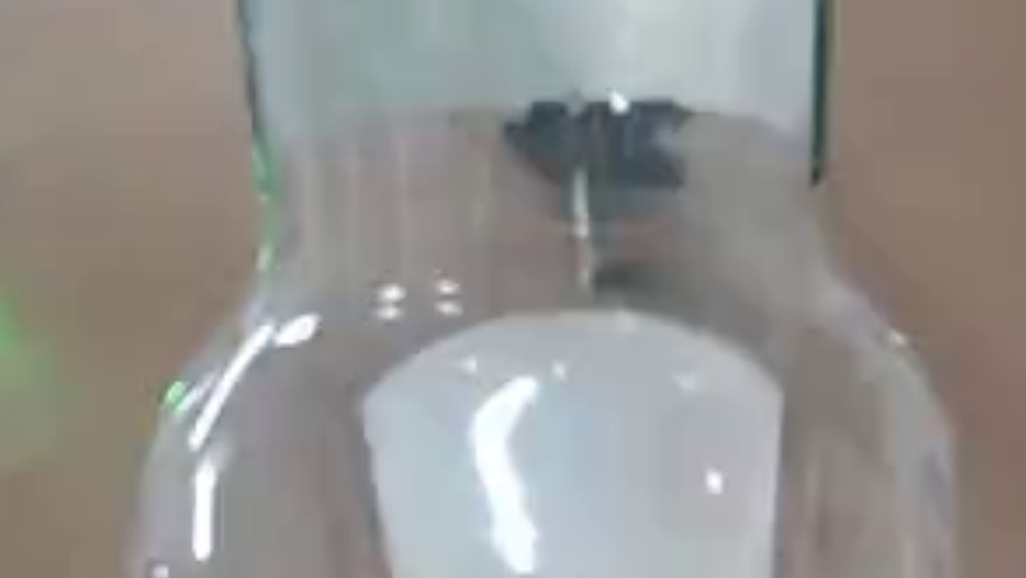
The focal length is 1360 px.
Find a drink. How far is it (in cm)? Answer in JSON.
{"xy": [569, 506], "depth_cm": 10.0}
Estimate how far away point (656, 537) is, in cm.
10.0
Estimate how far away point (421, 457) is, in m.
0.102
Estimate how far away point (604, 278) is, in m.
0.106
